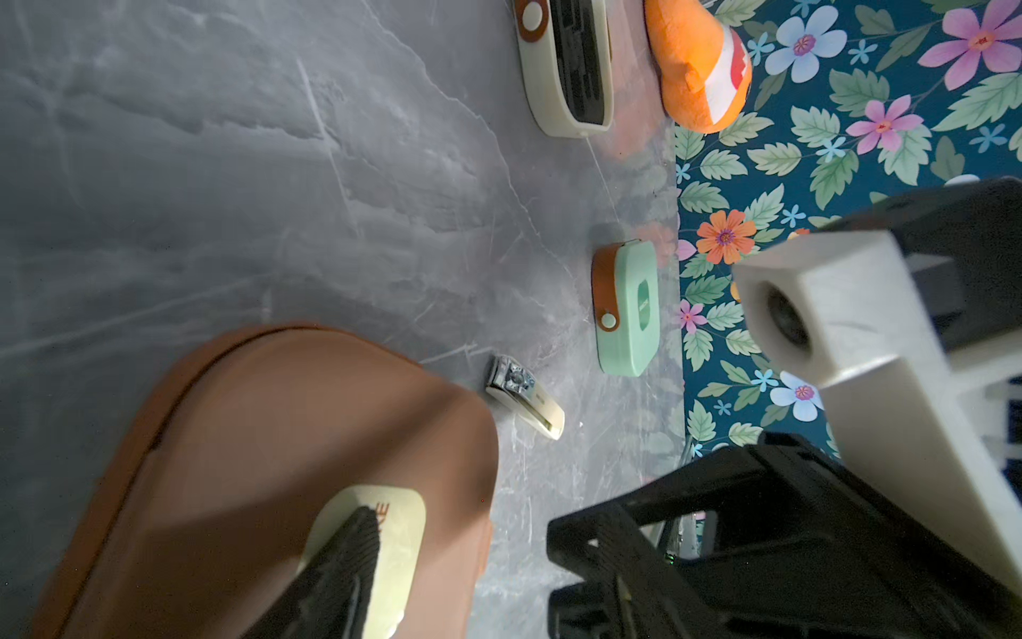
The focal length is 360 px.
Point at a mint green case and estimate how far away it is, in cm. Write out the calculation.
Pixel: (626, 347)
Opposite edges: (625, 243), (629, 376)
Span in pixels = √((629 - 625)² + (376 - 243)²) = 133 px
Real span ≈ 9.6 cm
Depth = focal length · real span / span in pixels = 360 · 9.6 / 133 = 26.0 cm
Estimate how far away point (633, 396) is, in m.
0.361
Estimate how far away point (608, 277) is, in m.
0.263
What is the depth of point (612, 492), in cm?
31.8
